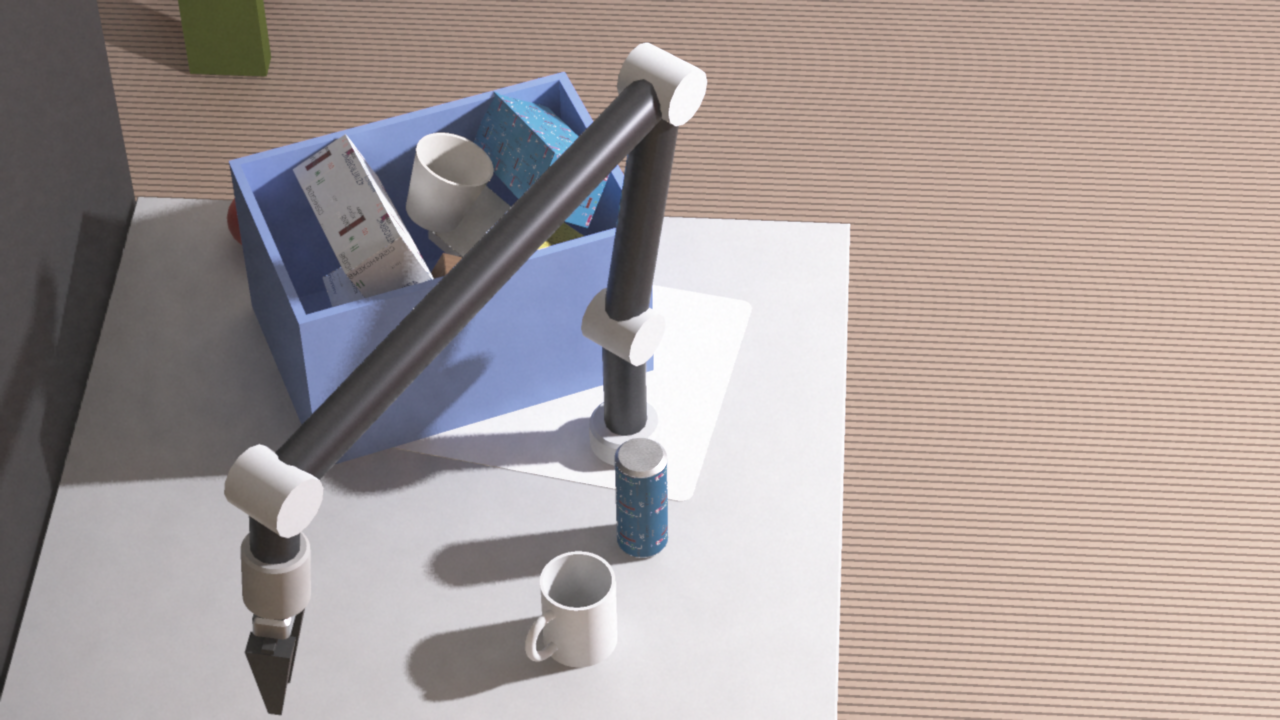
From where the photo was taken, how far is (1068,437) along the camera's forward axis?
3.918 m

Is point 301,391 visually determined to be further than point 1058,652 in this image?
No

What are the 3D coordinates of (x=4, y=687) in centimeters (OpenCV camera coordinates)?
(-63.0, 32.5, 283.6)

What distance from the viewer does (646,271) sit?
2.855 metres

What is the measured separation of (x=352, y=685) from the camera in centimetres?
283.2

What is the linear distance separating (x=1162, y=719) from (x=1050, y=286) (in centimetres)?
77.0

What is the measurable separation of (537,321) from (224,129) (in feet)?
4.949

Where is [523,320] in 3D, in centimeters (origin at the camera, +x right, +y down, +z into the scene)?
(-12.2, -4.1, 298.6)

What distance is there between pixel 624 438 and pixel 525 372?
0.132m

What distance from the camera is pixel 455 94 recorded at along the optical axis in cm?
442.2

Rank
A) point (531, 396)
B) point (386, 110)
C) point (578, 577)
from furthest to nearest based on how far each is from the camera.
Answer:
1. point (386, 110)
2. point (531, 396)
3. point (578, 577)

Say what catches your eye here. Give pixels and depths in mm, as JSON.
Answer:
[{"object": "mug", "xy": [576, 611], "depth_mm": 2779}, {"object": "can", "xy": [641, 497], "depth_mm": 2865}]

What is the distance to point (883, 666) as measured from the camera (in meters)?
3.654

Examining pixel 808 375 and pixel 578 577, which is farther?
pixel 808 375

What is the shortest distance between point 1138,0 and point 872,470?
1.097 meters

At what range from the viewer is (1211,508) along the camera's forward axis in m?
3.828

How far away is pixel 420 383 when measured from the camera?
9.821ft

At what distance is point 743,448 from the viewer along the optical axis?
9.975 feet
